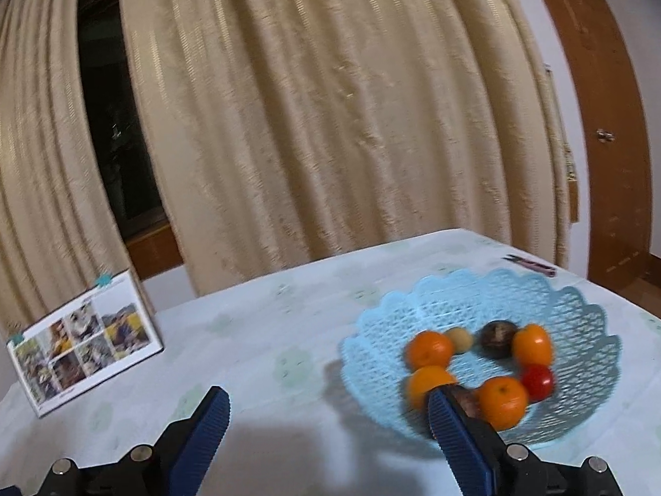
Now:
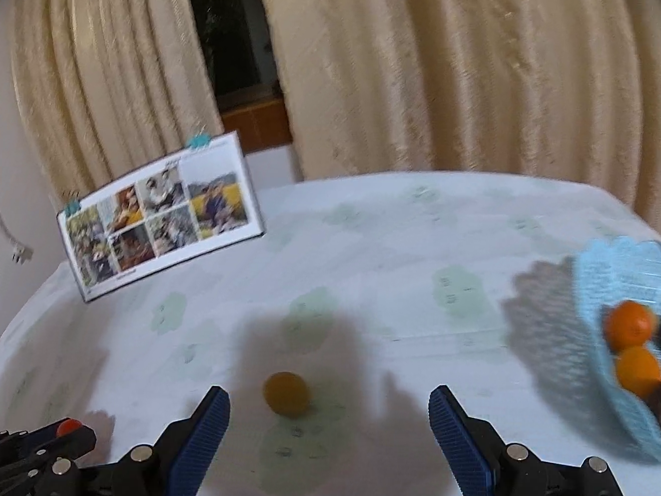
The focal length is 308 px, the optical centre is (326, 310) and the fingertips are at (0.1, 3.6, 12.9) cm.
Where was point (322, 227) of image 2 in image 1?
[204, 336]
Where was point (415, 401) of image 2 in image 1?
[252, 446]
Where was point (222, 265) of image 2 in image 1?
[134, 378]
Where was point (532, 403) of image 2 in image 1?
[335, 436]
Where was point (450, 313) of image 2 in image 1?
[283, 385]
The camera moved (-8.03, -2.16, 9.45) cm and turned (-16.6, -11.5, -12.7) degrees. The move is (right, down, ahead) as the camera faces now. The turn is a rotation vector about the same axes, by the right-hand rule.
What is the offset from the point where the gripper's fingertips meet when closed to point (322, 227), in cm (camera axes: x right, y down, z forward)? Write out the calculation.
In image 1: (204, 336)
Lens distortion: too large to triangulate
Estimated depth ≈ 36.1 cm
Right of the camera ≈ -0.5 cm
Down from the camera ≈ -9.9 cm
From the fingertips = (right, down, depth) - fingertips = (-0.5, -9.9, 36.1) - (0.1, 3.6, 12.9) = (-0.6, -13.5, 23.2) cm
Between the fingers? no
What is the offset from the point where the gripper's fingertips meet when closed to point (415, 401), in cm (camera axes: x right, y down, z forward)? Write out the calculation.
In image 1: (252, 446)
Lens distortion: too large to triangulate
Estimated depth ≈ 16.9 cm
Right of the camera ≈ 5.2 cm
Down from the camera ≈ 5.3 cm
From the fingertips = (right, down, depth) - fingertips = (5.2, 5.3, 16.9) - (0.1, 3.6, 12.9) = (5.1, 1.7, 4.0) cm
Between the fingers? no
